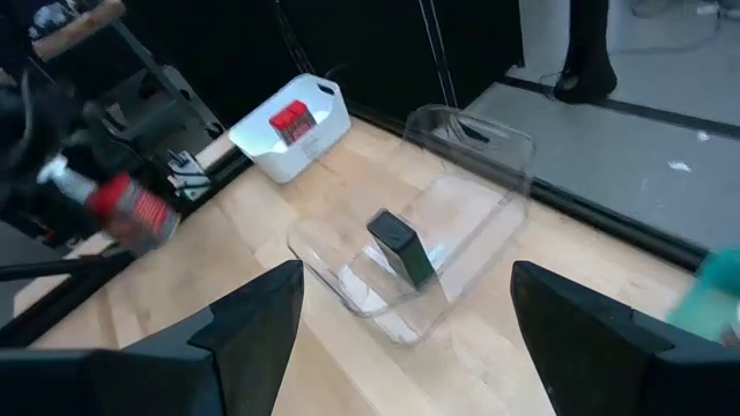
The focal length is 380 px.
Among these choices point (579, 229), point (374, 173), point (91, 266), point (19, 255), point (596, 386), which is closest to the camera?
point (596, 386)

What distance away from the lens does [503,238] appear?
17.37 inches

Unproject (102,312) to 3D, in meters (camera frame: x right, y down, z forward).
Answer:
(-0.456, 0.173, 0.624)

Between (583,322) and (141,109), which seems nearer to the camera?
(583,322)

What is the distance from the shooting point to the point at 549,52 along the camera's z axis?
2.01 metres

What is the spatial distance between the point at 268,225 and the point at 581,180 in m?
1.29

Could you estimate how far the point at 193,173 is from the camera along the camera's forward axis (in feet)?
2.46

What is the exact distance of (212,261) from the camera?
60.4 cm

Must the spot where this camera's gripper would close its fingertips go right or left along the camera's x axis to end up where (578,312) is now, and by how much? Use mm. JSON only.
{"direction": "right", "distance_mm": 32}

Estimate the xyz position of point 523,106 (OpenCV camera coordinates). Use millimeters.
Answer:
(736, -503, 1812)

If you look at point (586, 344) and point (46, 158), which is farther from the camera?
point (46, 158)

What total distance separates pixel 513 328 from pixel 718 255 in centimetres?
17.6

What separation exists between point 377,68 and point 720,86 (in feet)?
4.53

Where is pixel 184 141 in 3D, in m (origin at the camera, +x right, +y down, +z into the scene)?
(-1.492, -0.544, 2.951)

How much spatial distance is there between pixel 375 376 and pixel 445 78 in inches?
63.37

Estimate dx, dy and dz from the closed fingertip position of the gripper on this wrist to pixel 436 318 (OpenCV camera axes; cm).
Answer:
(6.0, 10.1, 30.1)

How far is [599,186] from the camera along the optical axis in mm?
1394

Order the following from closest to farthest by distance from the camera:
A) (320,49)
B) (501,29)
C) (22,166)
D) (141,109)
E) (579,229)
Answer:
(22,166) → (579,229) → (320,49) → (501,29) → (141,109)

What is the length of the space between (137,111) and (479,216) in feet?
11.02

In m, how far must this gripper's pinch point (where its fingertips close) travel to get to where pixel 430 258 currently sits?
0.36

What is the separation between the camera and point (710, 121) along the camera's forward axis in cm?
139.9

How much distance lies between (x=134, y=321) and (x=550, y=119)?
1735 mm

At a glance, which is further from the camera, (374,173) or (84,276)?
(84,276)

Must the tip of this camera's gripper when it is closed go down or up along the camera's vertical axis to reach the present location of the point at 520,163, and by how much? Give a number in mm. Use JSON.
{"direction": "up", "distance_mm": 71}

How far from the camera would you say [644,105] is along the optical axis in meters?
1.56

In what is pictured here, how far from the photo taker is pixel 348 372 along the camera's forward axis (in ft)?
1.33

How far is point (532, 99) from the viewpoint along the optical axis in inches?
71.79
